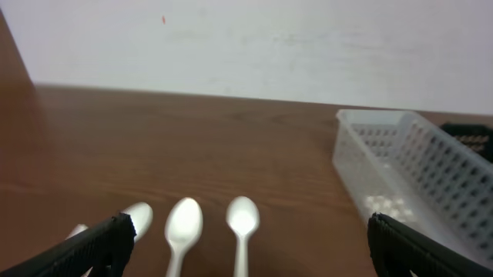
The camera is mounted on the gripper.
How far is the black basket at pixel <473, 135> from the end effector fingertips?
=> 431 mm
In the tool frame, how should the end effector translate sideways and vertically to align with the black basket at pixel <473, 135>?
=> 333 mm to the right, then 84 mm down
